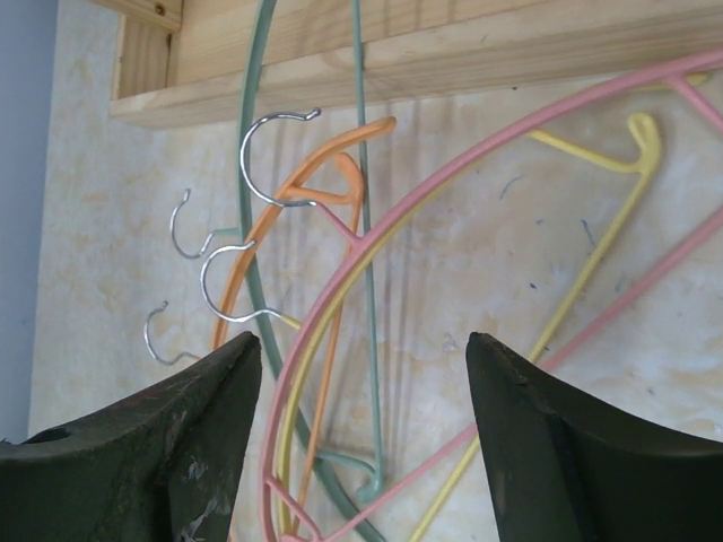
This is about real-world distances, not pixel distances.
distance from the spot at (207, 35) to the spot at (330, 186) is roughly 22.3 centimetres
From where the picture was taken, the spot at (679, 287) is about 22.2 centimetres away.
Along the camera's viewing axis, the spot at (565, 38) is 21.8 centimetres out.
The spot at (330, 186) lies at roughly 36.2 centimetres from the camera.
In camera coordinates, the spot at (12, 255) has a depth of 71.3 centimetres.
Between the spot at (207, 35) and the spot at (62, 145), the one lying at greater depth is the spot at (62, 145).
